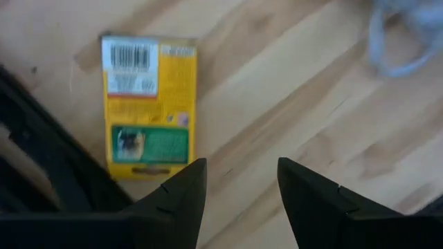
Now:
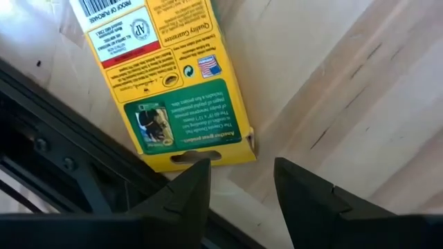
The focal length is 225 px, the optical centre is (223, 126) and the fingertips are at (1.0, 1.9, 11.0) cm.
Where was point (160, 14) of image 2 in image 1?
[164, 83]
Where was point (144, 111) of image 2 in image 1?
[126, 132]
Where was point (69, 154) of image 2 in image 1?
[51, 148]
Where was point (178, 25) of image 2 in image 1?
[173, 92]
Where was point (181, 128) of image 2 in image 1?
[151, 150]
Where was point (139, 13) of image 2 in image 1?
[151, 78]
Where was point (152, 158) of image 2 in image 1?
[117, 165]
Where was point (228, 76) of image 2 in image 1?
[190, 128]
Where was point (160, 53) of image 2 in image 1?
[154, 103]
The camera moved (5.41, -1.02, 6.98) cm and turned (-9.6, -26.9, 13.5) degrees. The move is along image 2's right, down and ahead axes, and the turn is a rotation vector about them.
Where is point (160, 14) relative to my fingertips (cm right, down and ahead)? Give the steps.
In image 1: (164, 83)
Lens distortion: small
With the camera's turn undone = (164, 83) rotated by (9.6, 26.9, -13.5) degrees = (257, 46)
Parallax in x = 257 - 160 = 97 px
Pixels from centre = 257 - 223 = 34 px
Depth = (focal length · move right - pixels from centre · move ahead) / parallax = (225 · 5.41 - 34 · 6.98) / 97 = (1217.25 - 237.32) / 97 = 979.93 / 97 = 10.1 cm
Right of the camera = (x - centre x) · depth / focal length = (160 - 223) · 10.1 / 225 = -2.8 cm
Down from the camera = (y - centre y) · depth / focal length = (14 - 126) · 10.1 / 225 = -5.0 cm
Offset = (right, down, depth) - fingertips = (-2.8, -5.0, 10.1) - (1.0, 1.9, 11.0) = (-3.8, -6.9, -0.9) cm
If I closed now, would that point be between the fingertips? no
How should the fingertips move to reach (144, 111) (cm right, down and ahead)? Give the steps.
In image 1: (126, 132)
Lens distortion: small
With the camera's turn undone = (126, 132) rotated by (9.6, 26.9, -13.5) degrees = (236, 104)
Parallax in x = 236 - 144 = 92 px
Pixels from centre = 236 - 223 = 13 px
Depth = (focal length · move right - pixels from centre · move ahead) / parallax = (225 · 5.41 - 13 · 6.98) / 92 = (1217.25 - 90.74) / 92 = 1126.51 / 92 = 12.2 cm
Right of the camera = (x - centre x) · depth / focal length = (144 - 223) · 12.2 / 225 = -4.3 cm
Down from the camera = (y - centre y) · depth / focal length = (111 - 126) · 12.2 / 225 = -0.8 cm
Offset = (right, down, depth) - fingertips = (-4.3, -0.8, 12.2) - (1.0, 1.9, 11.0) = (-5.3, -2.7, 1.2) cm
If I closed now, would that point be between the fingertips? no
